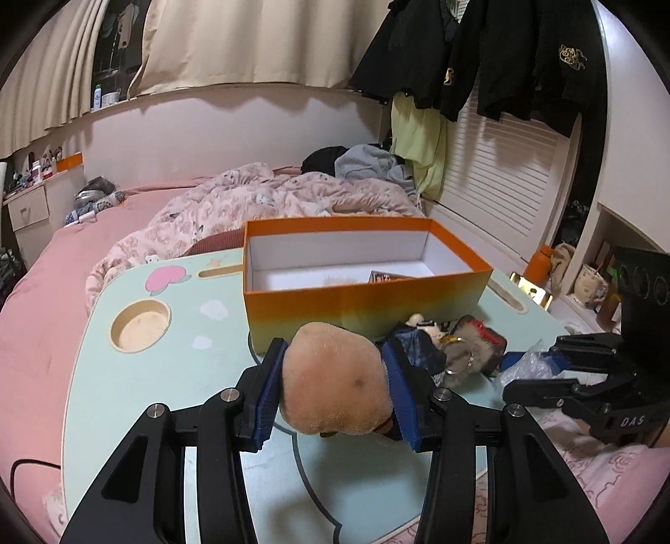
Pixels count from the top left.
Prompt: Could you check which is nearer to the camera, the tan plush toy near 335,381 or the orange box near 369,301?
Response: tan plush toy

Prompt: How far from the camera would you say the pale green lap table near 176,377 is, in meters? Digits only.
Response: 0.174

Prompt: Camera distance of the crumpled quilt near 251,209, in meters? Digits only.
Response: 0.642

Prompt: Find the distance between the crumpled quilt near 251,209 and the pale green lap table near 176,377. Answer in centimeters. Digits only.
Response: 54.5

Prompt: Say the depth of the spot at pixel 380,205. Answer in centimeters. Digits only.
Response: 100.1

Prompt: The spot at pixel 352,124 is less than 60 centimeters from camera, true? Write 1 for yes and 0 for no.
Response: 0

